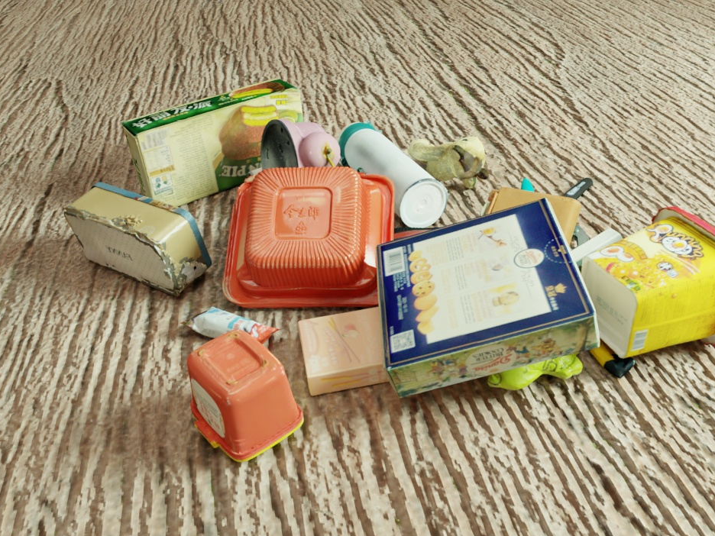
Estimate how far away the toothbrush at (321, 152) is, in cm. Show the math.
Edges: (261, 142), (398, 152)
Real size across the view ≈ 19.9 cm
Apparent size = sqrt((398 - 261)^2 + (152 - 142)^2) = 137 px
Focal length ≈ 700 px
Distance = focal length * real size / apparent size = 700 * 19.9 / 137 = 101.7 cm
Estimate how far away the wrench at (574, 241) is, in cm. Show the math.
Edges: (395, 238), (588, 236)
Real size across the view ≈ 22.4 cm
Apparent size = sqrt((588 - 395)^2 + (238 - 236)^2) = 193 px
Distance = focal length * real size / apparent size = 700 * 22.4 / 193 = 81.2 cm
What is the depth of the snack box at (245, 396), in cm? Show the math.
Edges: (211, 339), (266, 450)
Real size across the view ≈ 10.7 cm
Apparent size = sqrt((266 - 211)^2 + (450 - 339)^2) = 124 px
Distance = focal length * real size / apparent size = 700 * 10.7 / 124 = 60.4 cm
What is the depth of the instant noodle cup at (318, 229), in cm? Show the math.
Edges: (228, 237), (392, 237)
Real size across the view ≈ 17.8 cm
Apparent size = 392 - 228 = 164 px
Distance = focal length * real size / apparent size = 700 * 17.8 / 164 = 76.0 cm
